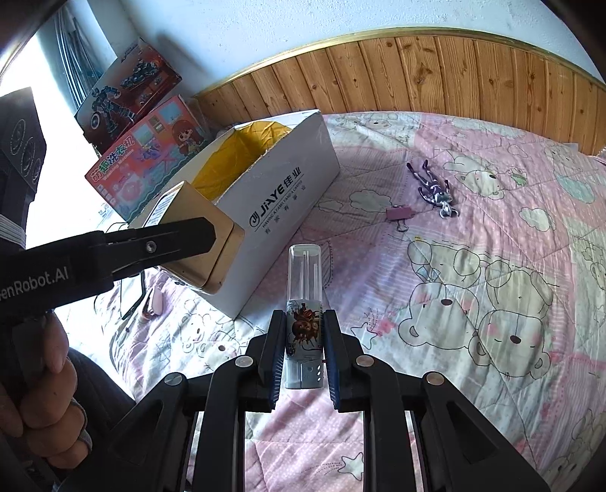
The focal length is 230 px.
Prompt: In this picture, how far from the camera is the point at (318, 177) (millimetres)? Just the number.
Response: 337

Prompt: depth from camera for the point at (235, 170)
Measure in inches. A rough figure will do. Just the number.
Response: 18

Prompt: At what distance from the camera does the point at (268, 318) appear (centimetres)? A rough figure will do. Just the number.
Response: 26

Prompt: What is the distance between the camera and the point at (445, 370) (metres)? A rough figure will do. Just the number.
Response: 0.16

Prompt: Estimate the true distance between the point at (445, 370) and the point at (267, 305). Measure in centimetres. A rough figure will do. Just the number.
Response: 21

